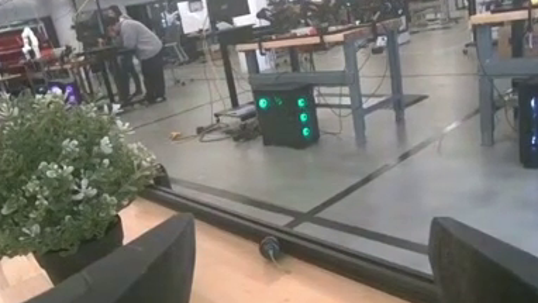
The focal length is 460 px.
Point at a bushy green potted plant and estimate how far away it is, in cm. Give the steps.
Location: (58, 171)
Edge pixels: (5, 257), (86, 105)
Span in pixels = √((86 − 5)² + (257 − 105)²) = 172 px
Real span ≈ 14.8 cm
Distance from the camera = focal length × real span / span in pixels = 460 × 14.8 / 172 = 39.6 cm
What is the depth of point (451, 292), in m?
0.096
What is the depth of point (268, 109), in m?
3.266
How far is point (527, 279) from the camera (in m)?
0.074
